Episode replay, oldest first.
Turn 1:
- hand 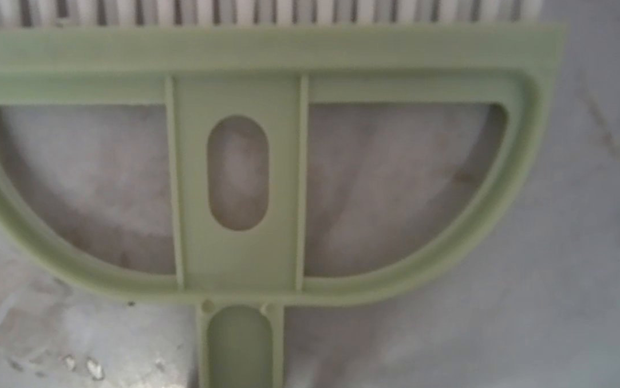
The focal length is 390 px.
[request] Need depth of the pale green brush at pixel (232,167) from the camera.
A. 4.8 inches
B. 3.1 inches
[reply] B. 3.1 inches
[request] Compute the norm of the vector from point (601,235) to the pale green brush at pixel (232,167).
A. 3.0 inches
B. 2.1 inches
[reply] A. 3.0 inches
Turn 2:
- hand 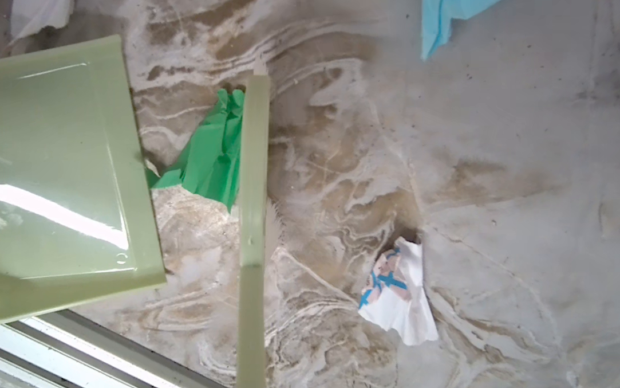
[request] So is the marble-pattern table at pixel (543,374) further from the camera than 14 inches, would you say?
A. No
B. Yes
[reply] A. No
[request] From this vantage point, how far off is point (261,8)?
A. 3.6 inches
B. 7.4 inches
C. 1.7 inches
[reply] B. 7.4 inches
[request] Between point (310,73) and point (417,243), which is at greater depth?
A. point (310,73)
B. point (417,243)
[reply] B. point (417,243)
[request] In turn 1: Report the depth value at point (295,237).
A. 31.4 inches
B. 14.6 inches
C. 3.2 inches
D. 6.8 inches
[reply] C. 3.2 inches
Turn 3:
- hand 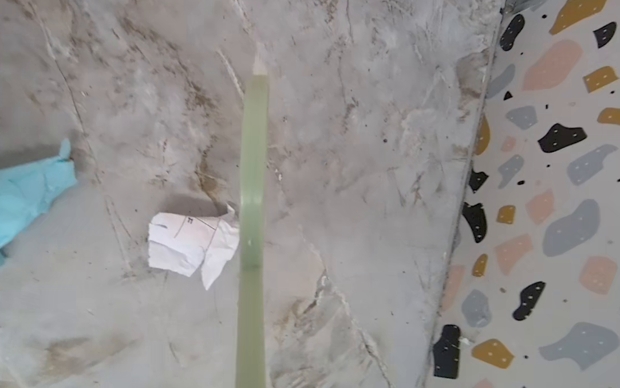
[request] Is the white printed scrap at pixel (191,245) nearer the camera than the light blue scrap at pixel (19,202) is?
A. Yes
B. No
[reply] B. No
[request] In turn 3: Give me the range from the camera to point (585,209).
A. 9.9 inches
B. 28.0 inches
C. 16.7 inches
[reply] C. 16.7 inches
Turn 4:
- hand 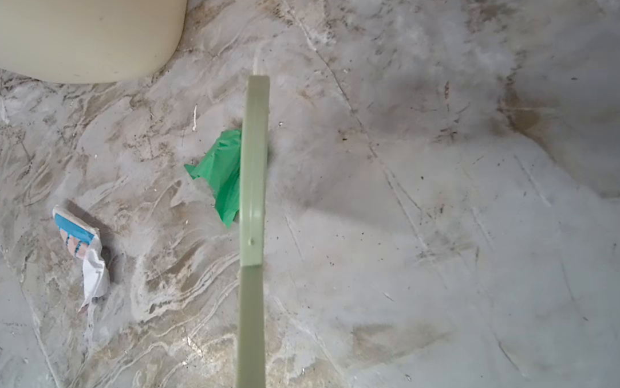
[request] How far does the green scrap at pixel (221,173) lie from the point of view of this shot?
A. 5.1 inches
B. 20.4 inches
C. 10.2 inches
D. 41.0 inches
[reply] C. 10.2 inches
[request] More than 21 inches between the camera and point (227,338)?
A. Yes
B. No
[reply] B. No
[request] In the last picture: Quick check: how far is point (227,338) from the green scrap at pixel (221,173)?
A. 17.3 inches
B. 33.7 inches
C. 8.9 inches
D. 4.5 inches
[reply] D. 4.5 inches
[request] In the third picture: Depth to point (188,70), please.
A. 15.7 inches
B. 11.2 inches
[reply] B. 11.2 inches
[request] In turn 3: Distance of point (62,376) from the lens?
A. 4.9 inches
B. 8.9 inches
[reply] B. 8.9 inches
